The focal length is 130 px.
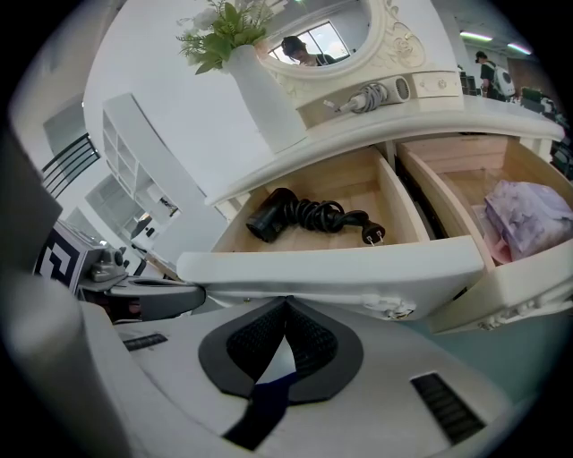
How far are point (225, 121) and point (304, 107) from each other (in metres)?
0.442

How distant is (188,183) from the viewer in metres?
0.906

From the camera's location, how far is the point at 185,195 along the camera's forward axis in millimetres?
893

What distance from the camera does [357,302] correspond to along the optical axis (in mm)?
89

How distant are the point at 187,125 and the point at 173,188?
1.533ft

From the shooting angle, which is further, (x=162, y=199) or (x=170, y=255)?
(x=162, y=199)

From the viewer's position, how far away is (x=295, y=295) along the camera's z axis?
0.105 m

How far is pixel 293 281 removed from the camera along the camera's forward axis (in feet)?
0.338

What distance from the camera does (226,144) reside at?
64.0 cm

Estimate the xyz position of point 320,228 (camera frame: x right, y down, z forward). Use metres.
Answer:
(0.055, 0.001, 0.221)

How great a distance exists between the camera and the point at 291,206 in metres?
0.261

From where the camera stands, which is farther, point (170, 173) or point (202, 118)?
point (170, 173)

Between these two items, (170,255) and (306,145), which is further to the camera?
(170,255)

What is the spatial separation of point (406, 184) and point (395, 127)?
9.4 centimetres

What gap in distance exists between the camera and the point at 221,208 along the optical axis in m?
0.405

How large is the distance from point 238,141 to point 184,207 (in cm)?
67.2

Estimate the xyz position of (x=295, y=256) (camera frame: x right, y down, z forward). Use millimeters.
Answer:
(8, 24, 111)

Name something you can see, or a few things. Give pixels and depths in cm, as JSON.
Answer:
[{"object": "hair dryer", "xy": [268, 218], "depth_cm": 26.0}]
